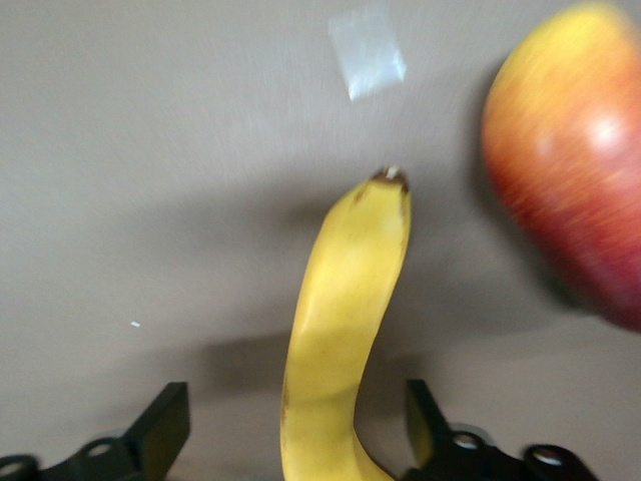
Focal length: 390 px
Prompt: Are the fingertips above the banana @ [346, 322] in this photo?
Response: no

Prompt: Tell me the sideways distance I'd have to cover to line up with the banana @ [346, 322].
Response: right: 19 mm

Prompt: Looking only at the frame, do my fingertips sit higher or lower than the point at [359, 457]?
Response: higher

